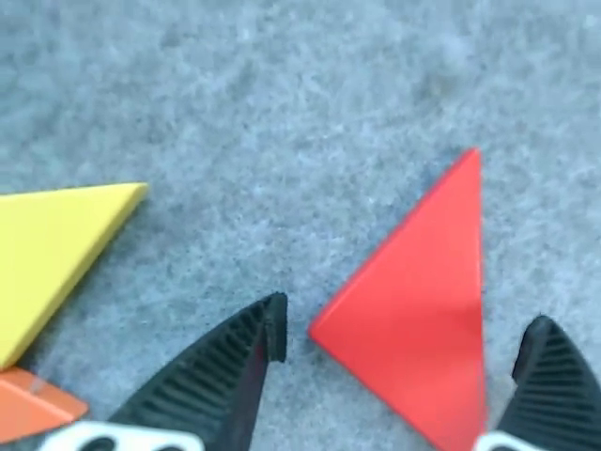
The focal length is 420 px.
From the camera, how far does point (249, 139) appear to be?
0.383ft

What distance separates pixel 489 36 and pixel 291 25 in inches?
2.07

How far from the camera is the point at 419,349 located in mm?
115

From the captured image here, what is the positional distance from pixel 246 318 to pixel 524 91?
0.311 feet

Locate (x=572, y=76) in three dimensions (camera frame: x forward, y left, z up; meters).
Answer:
(0.113, -0.070, 0.040)

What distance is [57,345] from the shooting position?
4.89 inches

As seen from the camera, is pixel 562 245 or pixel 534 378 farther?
pixel 562 245

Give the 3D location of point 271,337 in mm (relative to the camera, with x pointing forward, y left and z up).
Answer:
(108, 10, -28)

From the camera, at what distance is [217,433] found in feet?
0.253

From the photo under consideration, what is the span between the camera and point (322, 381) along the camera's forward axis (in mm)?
125

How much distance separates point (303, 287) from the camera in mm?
122

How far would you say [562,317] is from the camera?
12.2 centimetres

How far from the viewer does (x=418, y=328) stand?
0.375 ft

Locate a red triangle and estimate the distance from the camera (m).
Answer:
(423, 319), 0.114 m

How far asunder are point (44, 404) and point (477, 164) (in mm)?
133

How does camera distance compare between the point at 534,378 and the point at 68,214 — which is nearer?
the point at 534,378

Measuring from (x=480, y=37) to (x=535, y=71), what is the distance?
18 millimetres
